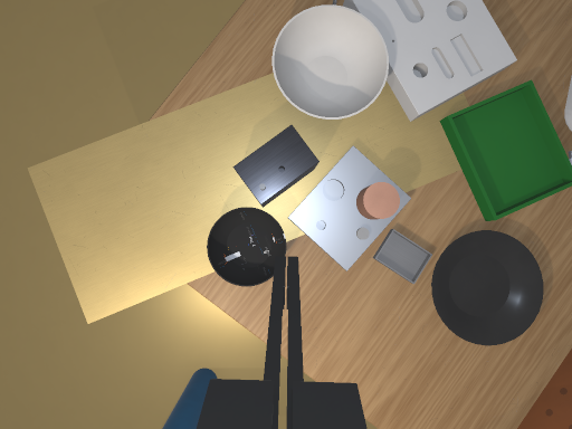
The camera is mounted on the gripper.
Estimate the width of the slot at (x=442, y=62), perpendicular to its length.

1.4 centimetres

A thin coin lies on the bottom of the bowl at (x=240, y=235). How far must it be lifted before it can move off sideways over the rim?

3.5 centimetres

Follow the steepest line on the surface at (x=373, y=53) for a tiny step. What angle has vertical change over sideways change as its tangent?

59 deg

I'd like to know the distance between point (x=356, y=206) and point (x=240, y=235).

17.7 centimetres

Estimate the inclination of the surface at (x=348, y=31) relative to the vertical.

37 deg

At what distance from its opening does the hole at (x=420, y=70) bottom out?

2.1 centimetres

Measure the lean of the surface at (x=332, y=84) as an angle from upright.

90 deg

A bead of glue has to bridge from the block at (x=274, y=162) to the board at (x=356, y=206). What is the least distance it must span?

1.9 centimetres

